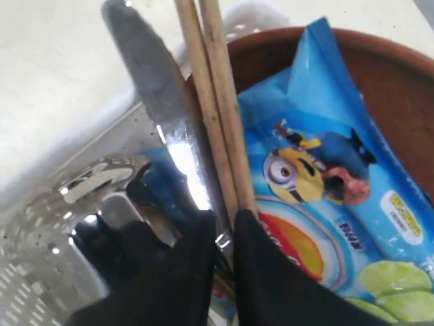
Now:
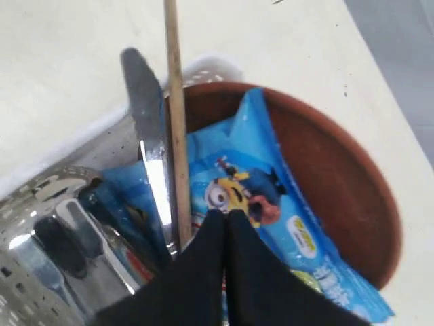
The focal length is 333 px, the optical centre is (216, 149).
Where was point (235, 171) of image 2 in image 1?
[301, 138]
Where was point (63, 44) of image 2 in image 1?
[68, 25]
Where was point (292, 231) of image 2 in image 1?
[388, 211]
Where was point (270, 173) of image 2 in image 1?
[350, 137]
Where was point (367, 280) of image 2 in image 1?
out of view
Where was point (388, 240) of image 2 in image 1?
out of view
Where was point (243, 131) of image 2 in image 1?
[306, 83]
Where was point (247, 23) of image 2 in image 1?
out of view
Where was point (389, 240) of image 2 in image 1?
out of view
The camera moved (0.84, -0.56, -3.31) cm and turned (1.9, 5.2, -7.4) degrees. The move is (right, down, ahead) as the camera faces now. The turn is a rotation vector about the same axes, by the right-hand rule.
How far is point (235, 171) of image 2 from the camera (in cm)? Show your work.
In image 1: (301, 138)
Lens distortion: small
Without the rotation = (301, 138) rotated by (-1.9, -5.2, 7.4) degrees = (270, 158)
Disparity in x = 270 - 235 = 35 px
Pixels from centre = 270 - 216 = 54 px
Depth = (focal length × move right - pixels from centre × move ahead) / disparity = (333 × 0.84 - 54 × (-3.31)) / 35 = (279.72 - (-178.74)) / 35 = 458.46 / 35 = 13.1 cm
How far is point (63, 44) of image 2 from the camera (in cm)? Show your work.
In image 1: (68, 25)
Lens distortion: small
Without the rotation = (68, 25) rotated by (-1.9, -5.2, 7.4) degrees = (50, 12)
Disparity in y = 12 - 44 = -32 px
Pixels from centre = 12 - 149 = -137 px
Depth = (focal length × move down - pixels from centre × move ahead) / disparity = (333 × (-0.56) - (-137) × (-3.31)) / (-32) = (-186.48 - 453.47) / (-32) = -639.95 / (-32) = 20.0 cm
